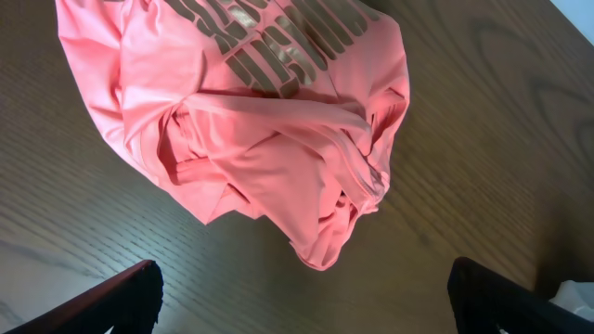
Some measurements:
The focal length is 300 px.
How far does the surface at (439,194) lie from the point of view of this shot? [m] Just the number.
=> 0.347
How far does the surface at (264,243) lie from the point of view of this shot? [m] Just the number.
=> 0.299
How far does the surface at (219,58) lie from the point of view of this shot? [m] Just the number.
=> 0.242
